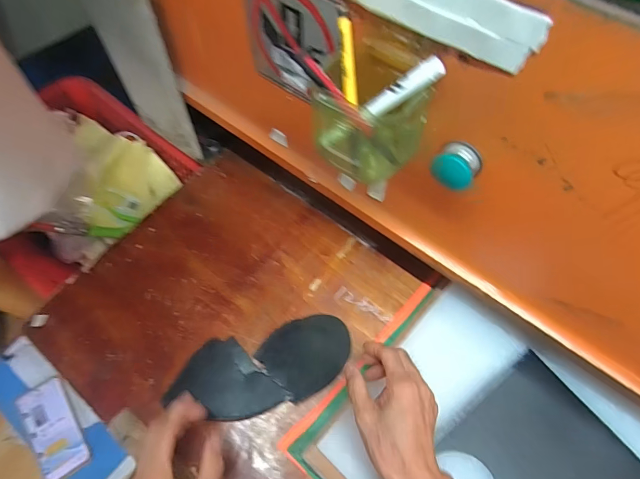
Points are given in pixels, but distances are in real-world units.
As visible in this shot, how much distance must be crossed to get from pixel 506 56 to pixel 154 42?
0.456m

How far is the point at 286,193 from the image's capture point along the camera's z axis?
67.1cm

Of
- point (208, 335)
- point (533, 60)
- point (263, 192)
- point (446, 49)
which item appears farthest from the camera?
point (263, 192)

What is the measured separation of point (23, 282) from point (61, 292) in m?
0.167

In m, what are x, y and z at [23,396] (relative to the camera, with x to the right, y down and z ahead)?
(-0.523, 0.277, 0.678)

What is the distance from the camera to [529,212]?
1.177ft

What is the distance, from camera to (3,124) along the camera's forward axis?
0.345 m

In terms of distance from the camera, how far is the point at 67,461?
0.643 metres

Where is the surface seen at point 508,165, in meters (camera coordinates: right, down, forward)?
(0.162, -0.064, 0.331)

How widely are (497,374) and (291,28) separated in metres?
0.472

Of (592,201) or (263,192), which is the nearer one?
(592,201)

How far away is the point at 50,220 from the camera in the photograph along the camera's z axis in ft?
2.393

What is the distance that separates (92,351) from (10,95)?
1.122 ft

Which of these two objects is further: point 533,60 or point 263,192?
point 263,192

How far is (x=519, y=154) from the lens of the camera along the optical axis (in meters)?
0.315

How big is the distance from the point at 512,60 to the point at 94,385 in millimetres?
588

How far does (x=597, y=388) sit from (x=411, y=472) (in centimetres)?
29.1

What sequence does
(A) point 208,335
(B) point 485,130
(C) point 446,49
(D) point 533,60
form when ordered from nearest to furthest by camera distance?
(D) point 533,60, (C) point 446,49, (B) point 485,130, (A) point 208,335

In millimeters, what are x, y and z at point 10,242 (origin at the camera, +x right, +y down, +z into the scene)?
(-525, 6, 652)

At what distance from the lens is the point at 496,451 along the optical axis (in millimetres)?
449

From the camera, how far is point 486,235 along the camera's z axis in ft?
1.391

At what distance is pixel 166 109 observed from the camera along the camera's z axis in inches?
25.76
